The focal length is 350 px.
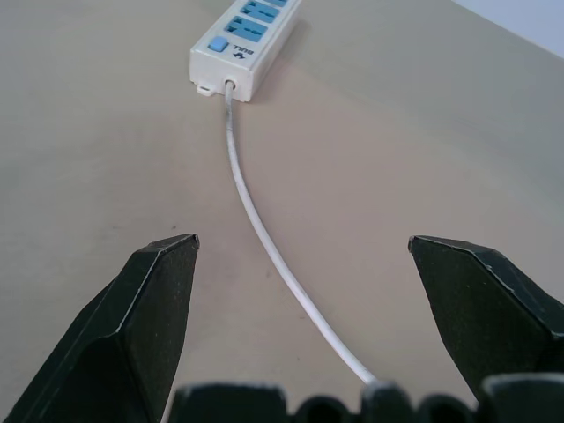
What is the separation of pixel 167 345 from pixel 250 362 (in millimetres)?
134

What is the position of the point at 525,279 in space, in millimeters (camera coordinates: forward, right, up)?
(68, 49, -13)

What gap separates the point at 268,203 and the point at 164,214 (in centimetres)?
7.5

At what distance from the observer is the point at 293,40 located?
391mm

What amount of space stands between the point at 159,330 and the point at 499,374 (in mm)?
68

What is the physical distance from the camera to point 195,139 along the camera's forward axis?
0.281 meters

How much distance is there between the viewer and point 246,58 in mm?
290

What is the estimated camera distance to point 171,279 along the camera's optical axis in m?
0.080

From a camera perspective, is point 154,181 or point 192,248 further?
point 154,181

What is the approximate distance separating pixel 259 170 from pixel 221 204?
4.5 cm

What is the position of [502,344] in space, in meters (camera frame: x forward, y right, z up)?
(0.066, 0.043, -0.025)

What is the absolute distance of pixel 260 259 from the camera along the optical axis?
9.28 inches

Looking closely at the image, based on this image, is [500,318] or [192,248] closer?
[500,318]

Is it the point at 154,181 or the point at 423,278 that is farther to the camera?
the point at 154,181

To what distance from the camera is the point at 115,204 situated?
232 mm

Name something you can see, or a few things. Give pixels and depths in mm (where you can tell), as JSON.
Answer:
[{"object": "cord", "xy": [265, 237]}, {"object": "strip", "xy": [242, 39], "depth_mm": 304}]

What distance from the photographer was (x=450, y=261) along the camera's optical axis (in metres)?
0.082

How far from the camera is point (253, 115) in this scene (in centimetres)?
30.8
